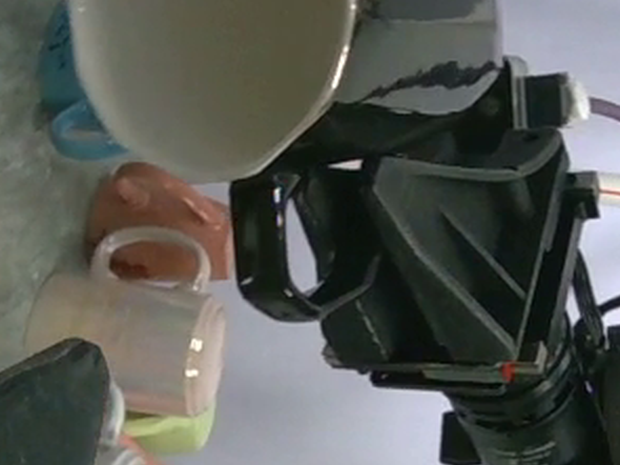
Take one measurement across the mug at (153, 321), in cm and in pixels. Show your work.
Real span ≈ 12.7 cm
Edge pixels: (28, 321), (223, 321)
Apparent span = 223 - 28 = 195 px
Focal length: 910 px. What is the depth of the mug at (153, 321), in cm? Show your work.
Distance from the camera = focal length · real span / apparent span = 910 · 12.7 / 195 = 59.3 cm
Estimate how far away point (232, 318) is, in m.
0.907
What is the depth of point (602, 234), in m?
0.901
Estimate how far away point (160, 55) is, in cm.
19.9
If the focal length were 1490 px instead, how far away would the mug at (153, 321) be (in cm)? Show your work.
Distance from the camera = focal length · real span / apparent span = 1490 · 12.7 / 195 = 97.0 cm
